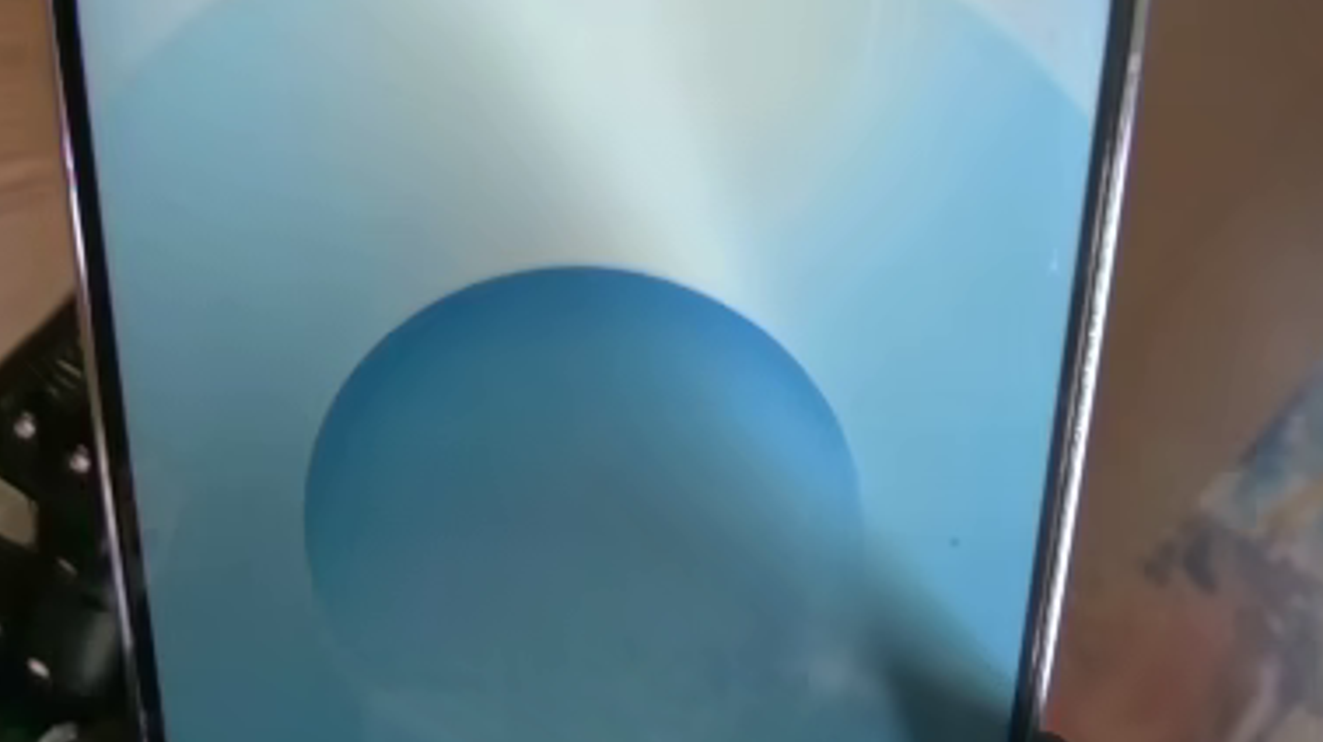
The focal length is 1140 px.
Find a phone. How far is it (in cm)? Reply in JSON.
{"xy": [596, 152], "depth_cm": 7.5}
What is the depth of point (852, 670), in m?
0.087
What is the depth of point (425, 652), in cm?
8.6
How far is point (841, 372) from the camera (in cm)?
8.0
